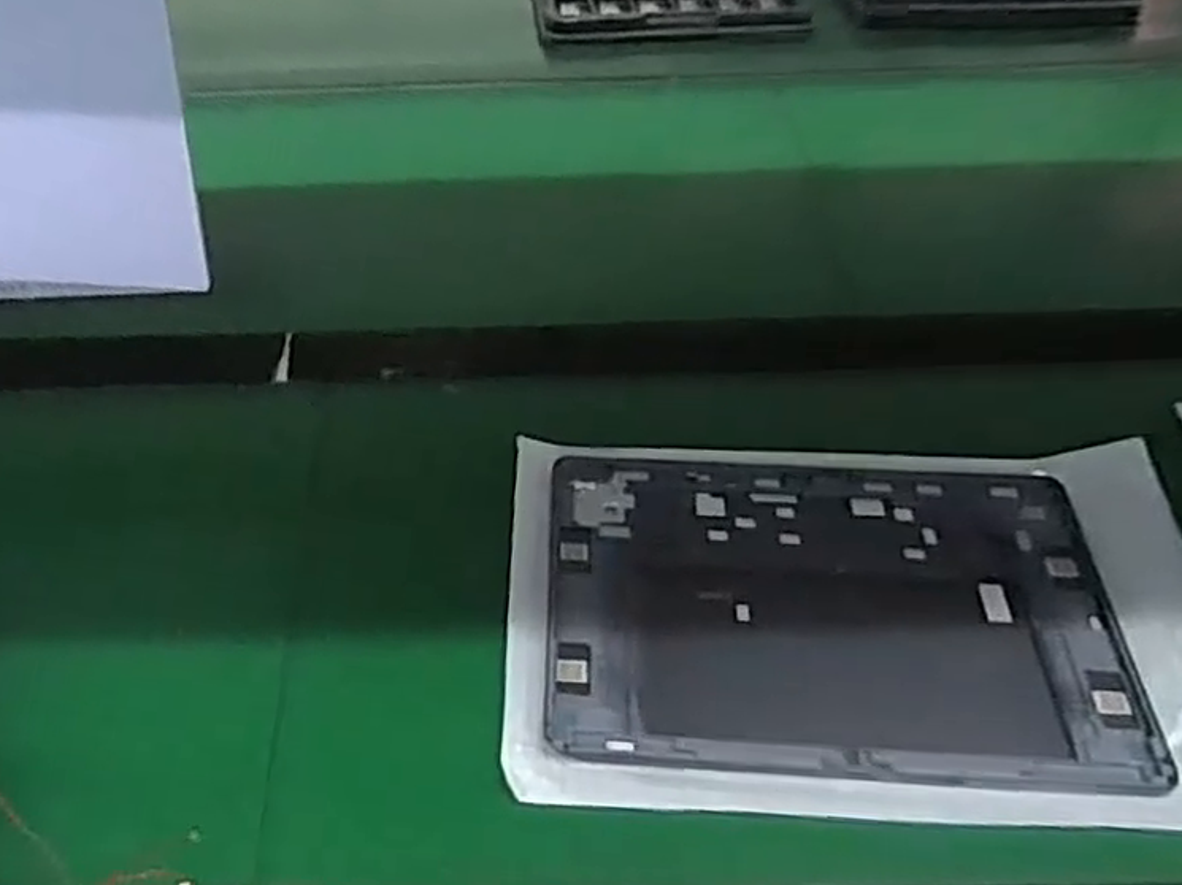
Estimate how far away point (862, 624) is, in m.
0.493
